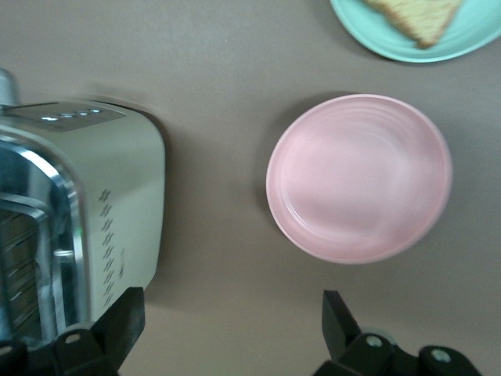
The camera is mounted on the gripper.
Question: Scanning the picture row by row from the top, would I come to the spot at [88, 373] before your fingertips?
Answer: No.

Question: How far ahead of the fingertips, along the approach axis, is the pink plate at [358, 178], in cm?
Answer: I'd say 20.2 cm.

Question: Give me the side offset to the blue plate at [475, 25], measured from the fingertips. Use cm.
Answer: Looks like 22.1 cm right.

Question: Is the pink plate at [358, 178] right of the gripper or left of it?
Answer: Should be right.

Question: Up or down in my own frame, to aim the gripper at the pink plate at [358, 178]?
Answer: Move up.

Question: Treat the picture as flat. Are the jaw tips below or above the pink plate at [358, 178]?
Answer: The jaw tips appear below the pink plate at [358, 178] in the picture.

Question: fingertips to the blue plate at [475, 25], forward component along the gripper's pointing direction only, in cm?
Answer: 14.1 cm more.

